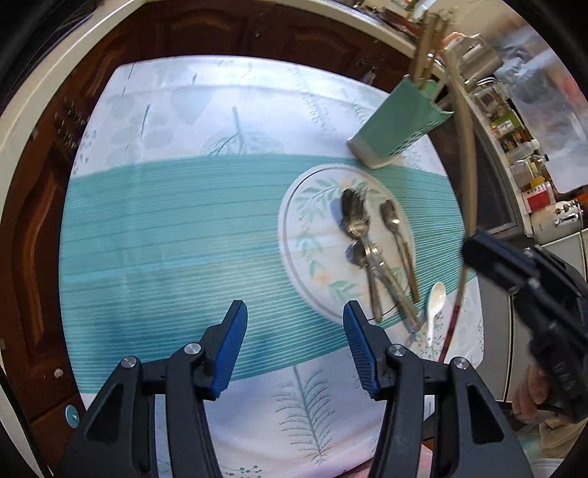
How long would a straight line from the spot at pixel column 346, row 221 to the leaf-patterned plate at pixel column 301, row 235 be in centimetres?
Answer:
5.6
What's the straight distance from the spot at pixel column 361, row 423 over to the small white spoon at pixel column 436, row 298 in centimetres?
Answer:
20.4
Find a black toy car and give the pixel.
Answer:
No black toy car in view.
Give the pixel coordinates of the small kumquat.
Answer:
Small kumquat not visible.
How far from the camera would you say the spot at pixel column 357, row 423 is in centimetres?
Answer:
20.3
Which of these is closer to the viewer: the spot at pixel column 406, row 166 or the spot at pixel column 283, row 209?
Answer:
spot at pixel column 283, row 209
